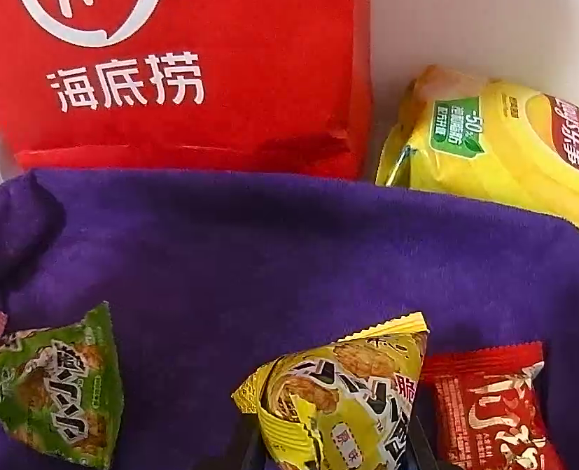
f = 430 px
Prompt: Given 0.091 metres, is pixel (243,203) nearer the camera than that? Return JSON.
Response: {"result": false}

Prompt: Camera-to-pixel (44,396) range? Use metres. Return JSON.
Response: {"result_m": 0.140}

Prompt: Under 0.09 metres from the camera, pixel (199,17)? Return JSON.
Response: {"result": false}

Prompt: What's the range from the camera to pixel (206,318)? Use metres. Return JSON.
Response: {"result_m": 0.197}

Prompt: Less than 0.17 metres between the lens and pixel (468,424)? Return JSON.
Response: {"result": true}

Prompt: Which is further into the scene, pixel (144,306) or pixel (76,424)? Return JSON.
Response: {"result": "pixel (144,306)"}

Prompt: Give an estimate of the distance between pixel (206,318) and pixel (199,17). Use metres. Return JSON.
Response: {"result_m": 0.134}

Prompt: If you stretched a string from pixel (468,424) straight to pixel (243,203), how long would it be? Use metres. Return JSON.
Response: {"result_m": 0.145}

